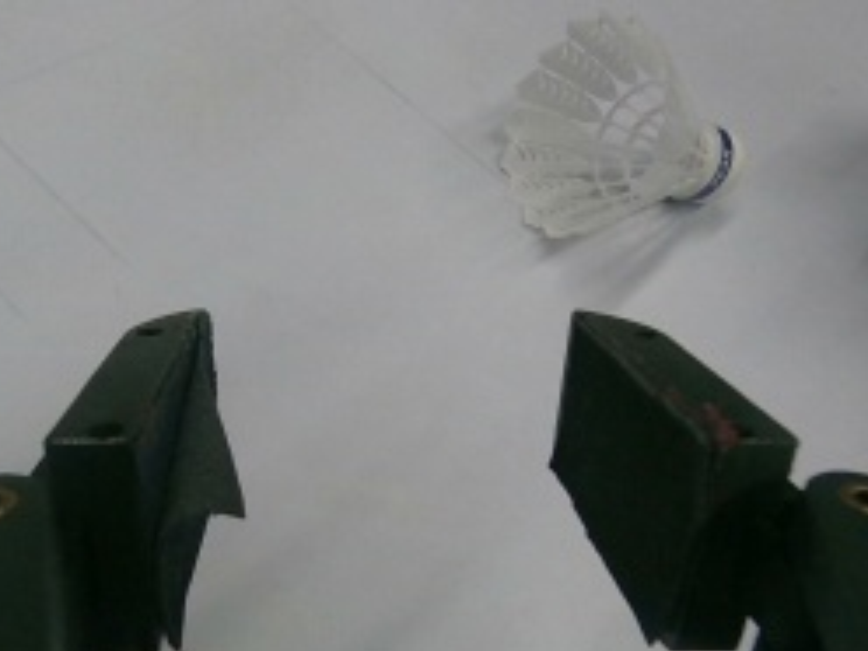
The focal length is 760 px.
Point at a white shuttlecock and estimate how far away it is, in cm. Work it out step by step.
Pixel: (610, 148)
Endpoints: (504, 149), (686, 98)
Span in the image = √((686 − 504)² + (149 − 98)²) = 189 px
Real span ≈ 6.0 cm
Distance = focal length × real span / span in the image = 760 × 6.0 / 189 = 24.1 cm
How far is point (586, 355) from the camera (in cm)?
10.3
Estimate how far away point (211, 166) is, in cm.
22.8
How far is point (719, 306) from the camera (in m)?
0.25
